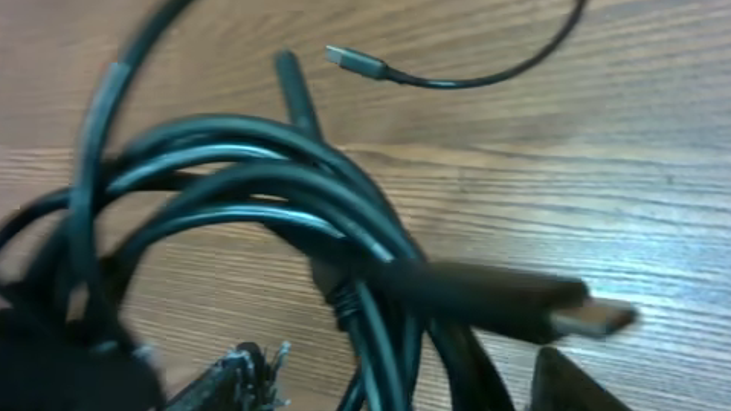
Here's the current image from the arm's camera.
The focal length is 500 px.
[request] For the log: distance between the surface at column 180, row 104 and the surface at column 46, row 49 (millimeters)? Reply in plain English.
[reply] Straight-line distance, the surface at column 180, row 104 to the surface at column 46, row 49: 239 millimeters.
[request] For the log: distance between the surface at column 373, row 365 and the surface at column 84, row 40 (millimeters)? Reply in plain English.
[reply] Straight-line distance, the surface at column 373, row 365 to the surface at column 84, row 40: 559 millimeters.
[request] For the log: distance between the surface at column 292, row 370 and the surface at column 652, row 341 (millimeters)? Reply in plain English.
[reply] Straight-line distance, the surface at column 292, row 370 to the surface at column 652, row 341: 208 millimeters.
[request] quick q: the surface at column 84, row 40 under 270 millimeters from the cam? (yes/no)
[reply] No
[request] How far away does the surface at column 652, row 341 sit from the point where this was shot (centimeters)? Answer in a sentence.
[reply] From where the picture was taken, the surface at column 652, row 341 is about 23.8 centimeters away.
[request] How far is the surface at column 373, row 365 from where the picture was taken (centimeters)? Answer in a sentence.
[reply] The surface at column 373, row 365 appears at a camera distance of 10.4 centimeters.
